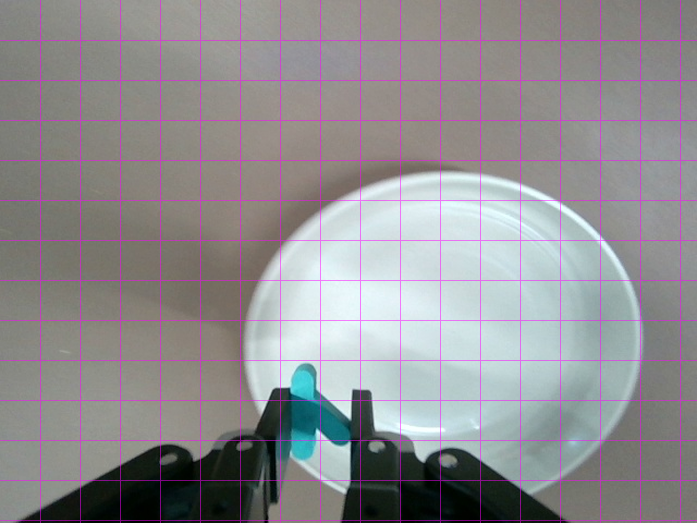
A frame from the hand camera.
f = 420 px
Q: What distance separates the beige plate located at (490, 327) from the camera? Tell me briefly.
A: About 229 mm from the camera.
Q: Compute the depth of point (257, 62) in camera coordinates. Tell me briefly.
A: 197 mm or so.
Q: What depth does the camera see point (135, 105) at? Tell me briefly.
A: 206 mm or so.
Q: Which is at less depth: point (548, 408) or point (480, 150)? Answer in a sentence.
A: Point (480, 150) is closer to the camera.
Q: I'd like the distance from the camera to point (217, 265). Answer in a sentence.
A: The depth is 231 mm.
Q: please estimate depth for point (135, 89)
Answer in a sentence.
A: That's 203 mm.
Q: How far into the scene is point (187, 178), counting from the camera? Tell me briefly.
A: About 216 mm from the camera.
